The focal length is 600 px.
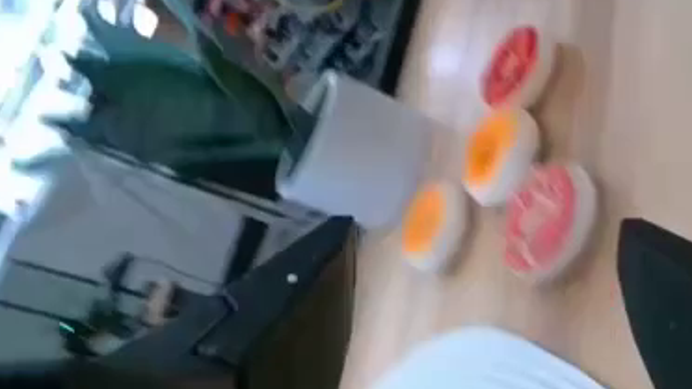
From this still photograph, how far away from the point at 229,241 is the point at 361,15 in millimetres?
1939

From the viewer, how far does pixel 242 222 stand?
169.76 inches

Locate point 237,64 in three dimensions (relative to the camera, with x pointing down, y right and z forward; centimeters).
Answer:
(-8.3, -6.7, 38.9)

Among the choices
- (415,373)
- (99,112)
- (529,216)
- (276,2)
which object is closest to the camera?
(529,216)

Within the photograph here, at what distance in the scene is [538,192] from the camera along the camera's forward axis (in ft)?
0.765

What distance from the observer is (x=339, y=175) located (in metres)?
0.398

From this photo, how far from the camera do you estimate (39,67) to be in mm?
4341

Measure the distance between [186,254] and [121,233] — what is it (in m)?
0.419

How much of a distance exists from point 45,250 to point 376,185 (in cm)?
406.5

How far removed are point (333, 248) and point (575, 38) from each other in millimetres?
229

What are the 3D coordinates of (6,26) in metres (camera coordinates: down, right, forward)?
(-1.113, -2.213, 4.238)

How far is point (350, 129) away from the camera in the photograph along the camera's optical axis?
1.289 feet

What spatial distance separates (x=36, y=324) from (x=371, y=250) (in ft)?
12.805

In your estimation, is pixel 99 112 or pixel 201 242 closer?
pixel 99 112

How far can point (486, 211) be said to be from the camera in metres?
0.300

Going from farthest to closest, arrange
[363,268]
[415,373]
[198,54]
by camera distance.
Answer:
[363,268] → [198,54] → [415,373]

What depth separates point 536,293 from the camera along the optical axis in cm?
23.8

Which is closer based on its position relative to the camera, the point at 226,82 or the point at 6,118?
the point at 226,82

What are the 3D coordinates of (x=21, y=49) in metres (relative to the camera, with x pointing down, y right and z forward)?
(-0.980, -2.144, 4.296)

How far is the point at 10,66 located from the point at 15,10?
0.379 m

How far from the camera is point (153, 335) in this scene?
71 millimetres

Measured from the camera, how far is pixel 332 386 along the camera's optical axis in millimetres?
95
